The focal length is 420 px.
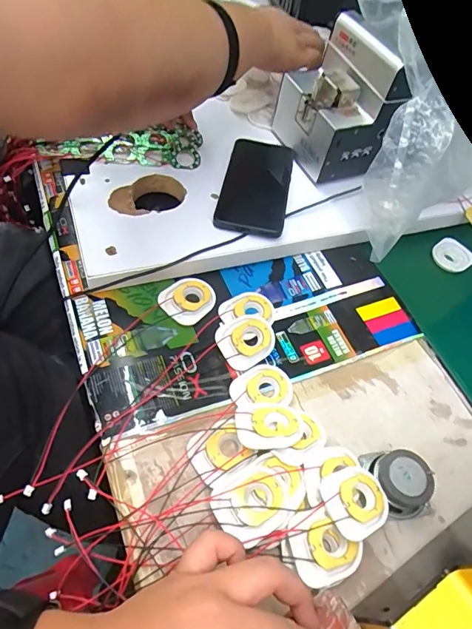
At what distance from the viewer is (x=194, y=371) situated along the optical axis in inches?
15.55

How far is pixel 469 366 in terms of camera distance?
0.562 metres

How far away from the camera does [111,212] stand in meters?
0.467

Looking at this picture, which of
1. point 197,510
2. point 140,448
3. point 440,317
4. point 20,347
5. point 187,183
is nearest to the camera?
point 197,510

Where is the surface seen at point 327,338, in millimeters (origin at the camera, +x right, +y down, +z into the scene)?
(97, 26, 443)

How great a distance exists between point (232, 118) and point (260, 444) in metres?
0.450

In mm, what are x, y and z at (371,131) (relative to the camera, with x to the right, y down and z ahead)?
(160, -216, 492)

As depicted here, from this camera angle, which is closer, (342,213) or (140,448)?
(140,448)

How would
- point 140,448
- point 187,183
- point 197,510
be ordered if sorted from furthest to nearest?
point 187,183 → point 140,448 → point 197,510

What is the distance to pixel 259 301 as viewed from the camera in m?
0.445

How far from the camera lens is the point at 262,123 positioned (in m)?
0.593

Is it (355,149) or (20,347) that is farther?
(355,149)

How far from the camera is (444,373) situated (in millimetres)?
432

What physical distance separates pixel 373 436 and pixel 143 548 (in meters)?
0.221

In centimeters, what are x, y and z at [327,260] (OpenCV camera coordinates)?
(11.0, -6.5, 50.2)

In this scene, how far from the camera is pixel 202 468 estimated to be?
0.344 metres

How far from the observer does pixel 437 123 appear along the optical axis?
0.390 metres

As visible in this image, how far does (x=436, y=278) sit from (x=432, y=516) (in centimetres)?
31.6

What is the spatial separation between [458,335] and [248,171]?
0.360 meters

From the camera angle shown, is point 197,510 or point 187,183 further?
point 187,183

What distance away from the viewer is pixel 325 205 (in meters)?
0.511

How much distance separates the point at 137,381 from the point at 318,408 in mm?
172

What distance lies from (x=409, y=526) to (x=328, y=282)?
255 mm
